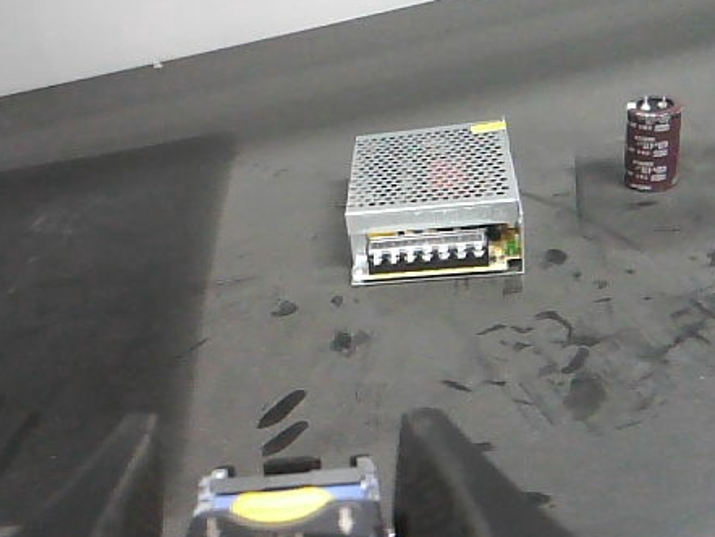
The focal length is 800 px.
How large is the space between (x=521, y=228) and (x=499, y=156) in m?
0.066

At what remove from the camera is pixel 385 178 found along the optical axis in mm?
497

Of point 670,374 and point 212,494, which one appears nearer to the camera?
point 212,494

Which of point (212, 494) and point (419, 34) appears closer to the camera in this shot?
point (212, 494)

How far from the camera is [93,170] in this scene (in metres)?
0.673

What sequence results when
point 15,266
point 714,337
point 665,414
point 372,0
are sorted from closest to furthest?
point 665,414 → point 714,337 → point 15,266 → point 372,0

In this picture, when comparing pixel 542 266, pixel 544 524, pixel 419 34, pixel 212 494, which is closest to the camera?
pixel 544 524

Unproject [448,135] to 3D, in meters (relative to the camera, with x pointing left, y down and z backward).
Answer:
(-0.059, -0.088, -0.536)

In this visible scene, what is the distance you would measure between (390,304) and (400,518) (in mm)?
337

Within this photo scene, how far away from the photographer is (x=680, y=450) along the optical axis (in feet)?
1.129

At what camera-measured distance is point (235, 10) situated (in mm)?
887

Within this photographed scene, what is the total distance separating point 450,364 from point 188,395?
135mm

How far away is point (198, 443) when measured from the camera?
38.2cm

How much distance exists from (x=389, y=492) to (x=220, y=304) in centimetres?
18.0

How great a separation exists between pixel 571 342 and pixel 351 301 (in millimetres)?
121

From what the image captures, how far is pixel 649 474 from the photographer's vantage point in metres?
0.335

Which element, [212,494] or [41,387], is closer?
[212,494]

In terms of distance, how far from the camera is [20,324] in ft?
1.608

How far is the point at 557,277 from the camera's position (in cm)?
45.3

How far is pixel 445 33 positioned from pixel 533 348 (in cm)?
50.1

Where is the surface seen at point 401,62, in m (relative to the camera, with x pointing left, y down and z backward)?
(-0.041, -0.197, -0.775)

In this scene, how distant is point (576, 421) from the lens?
1.194 ft

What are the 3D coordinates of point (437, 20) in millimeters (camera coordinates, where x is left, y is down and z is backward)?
(-83, -263, -864)
